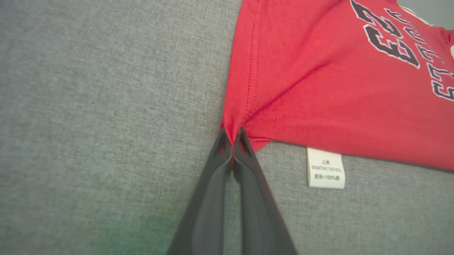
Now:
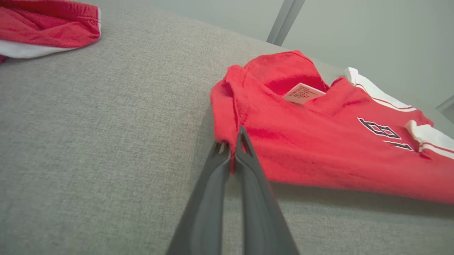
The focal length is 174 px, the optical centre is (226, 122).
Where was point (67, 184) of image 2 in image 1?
[78, 32]
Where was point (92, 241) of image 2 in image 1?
[111, 90]
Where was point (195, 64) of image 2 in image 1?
out of view
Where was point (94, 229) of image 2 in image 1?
[113, 79]
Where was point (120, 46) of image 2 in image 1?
out of view
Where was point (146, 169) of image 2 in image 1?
[168, 31]
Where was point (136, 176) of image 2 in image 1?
[158, 36]
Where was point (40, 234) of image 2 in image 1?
[49, 77]
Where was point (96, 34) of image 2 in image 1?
out of view
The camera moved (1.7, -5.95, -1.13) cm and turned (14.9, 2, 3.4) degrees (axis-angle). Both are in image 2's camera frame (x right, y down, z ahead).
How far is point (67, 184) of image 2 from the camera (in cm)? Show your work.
Match in image 1: (78, 32)
Lens distortion: too large to triangulate
Depth ≈ 10.7 cm
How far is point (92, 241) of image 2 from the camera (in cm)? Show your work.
Match in image 1: (111, 90)
Lens distortion: too large to triangulate
Depth ≈ 9.5 cm
